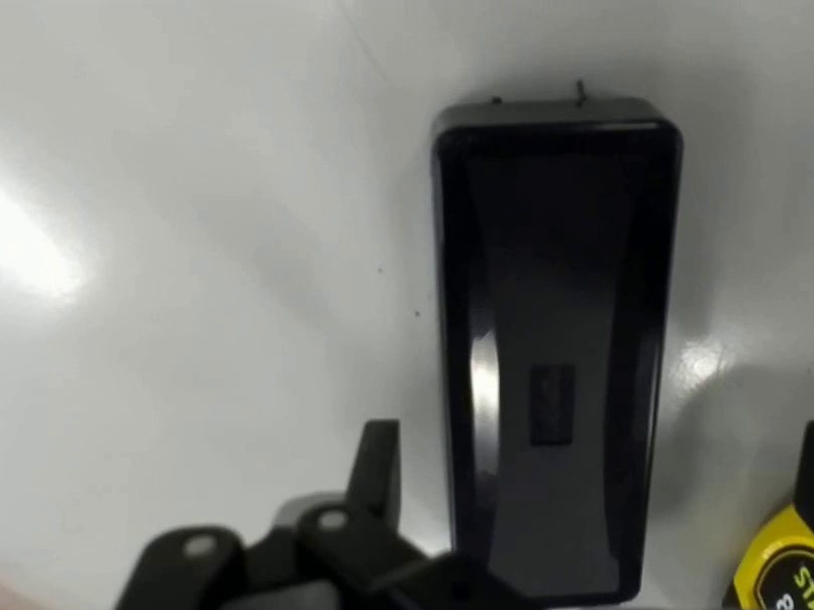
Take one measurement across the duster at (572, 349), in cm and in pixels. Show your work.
Real span ~ 4.8 cm
Endpoints: (442, 349), (663, 349)
Span in pixels = 663 - 442 = 221 px
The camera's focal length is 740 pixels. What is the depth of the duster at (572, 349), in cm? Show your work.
Distance from the camera = focal length * real span / span in pixels = 740 * 4.8 / 221 = 16.1 cm
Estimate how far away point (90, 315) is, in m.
0.182
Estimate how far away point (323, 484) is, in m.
0.206
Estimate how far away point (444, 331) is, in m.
0.159
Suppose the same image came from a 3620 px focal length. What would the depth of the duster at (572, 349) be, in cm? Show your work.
Distance from the camera = focal length * real span / span in pixels = 3620 * 4.8 / 221 = 78.6 cm
